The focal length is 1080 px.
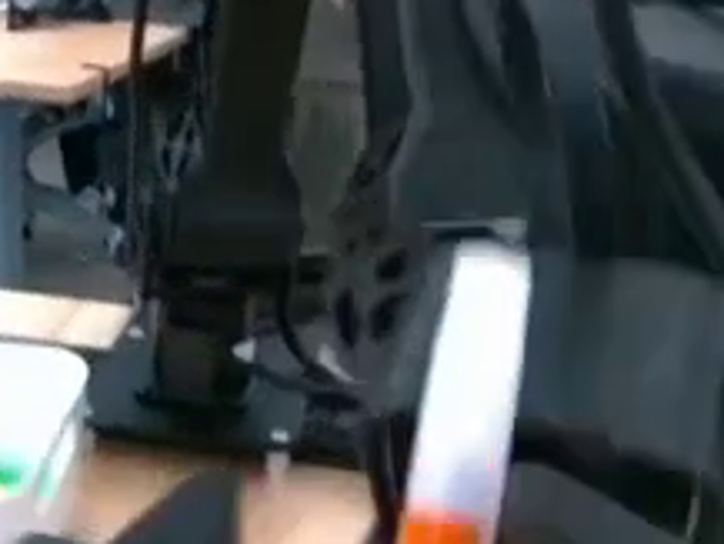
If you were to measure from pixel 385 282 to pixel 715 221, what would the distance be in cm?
9.1

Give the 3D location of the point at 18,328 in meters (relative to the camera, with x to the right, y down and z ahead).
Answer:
(-0.234, 0.039, 0.718)

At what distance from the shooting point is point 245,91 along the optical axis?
495 mm

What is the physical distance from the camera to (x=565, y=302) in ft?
0.523

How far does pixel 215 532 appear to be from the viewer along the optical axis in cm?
8.7

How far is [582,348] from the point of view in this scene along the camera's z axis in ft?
0.502

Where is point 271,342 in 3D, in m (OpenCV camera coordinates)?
(-0.052, 0.040, 0.613)

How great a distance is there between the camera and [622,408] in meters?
0.146

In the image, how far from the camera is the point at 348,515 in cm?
55.1

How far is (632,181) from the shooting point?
7.82 inches

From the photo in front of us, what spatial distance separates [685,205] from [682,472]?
2.61 inches

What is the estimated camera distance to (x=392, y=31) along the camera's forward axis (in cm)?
29.8

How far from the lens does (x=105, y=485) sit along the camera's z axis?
55.0 cm

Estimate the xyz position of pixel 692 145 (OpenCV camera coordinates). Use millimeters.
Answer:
(57, -22, 196)

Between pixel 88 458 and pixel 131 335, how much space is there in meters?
0.115
